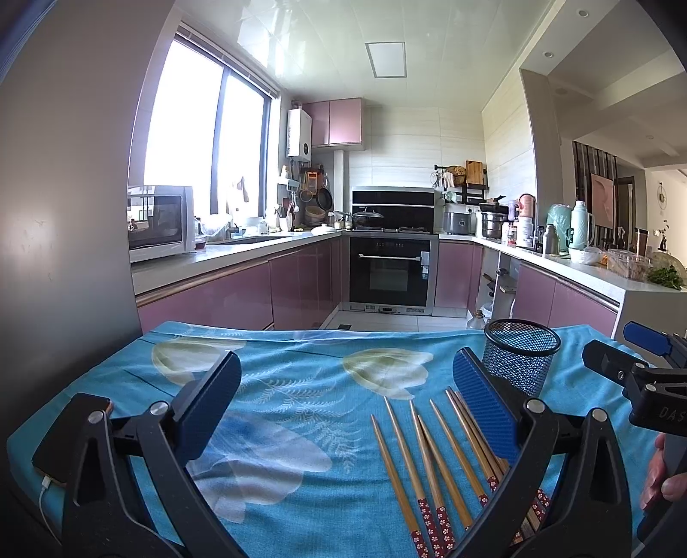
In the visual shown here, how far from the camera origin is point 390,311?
2495 millimetres

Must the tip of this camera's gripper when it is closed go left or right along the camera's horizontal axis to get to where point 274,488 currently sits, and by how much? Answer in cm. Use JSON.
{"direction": "left", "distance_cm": 5.6}

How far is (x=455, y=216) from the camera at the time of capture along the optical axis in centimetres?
235.2

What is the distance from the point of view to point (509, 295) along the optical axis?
1446mm

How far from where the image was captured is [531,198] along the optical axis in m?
1.41

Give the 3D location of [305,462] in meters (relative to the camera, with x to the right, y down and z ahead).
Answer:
(-0.036, 0.160, 0.186)

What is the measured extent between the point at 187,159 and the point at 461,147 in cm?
265.2

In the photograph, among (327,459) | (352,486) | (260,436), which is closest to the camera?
(352,486)

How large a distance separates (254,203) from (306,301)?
3.830 feet

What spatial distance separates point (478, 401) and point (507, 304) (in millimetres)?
1688

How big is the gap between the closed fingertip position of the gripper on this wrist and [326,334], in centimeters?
30.4

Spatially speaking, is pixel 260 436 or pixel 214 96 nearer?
pixel 260 436

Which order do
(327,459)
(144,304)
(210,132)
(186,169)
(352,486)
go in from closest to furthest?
(352,486) < (327,459) < (144,304) < (186,169) < (210,132)

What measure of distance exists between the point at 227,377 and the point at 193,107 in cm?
183.5

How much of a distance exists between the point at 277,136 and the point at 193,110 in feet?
3.39

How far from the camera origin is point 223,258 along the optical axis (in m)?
0.83

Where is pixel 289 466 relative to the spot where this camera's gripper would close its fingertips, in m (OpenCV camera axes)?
(-0.048, 0.126, 0.048)

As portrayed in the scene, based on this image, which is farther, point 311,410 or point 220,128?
point 220,128

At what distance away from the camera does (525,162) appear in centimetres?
149.2

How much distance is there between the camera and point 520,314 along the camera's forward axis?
3.764 ft

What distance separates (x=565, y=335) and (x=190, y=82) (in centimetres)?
207.9

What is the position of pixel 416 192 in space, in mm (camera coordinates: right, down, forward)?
(738, -890, 2619)

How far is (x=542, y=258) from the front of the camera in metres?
0.91

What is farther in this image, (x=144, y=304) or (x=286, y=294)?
(x=286, y=294)

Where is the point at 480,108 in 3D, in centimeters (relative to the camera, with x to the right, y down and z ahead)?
(149.4, -186.9, 221.3)

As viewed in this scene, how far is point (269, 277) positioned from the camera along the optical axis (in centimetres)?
116.0

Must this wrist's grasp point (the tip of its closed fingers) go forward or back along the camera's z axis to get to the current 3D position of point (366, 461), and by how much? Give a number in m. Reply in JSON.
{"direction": "forward", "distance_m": 0.059}
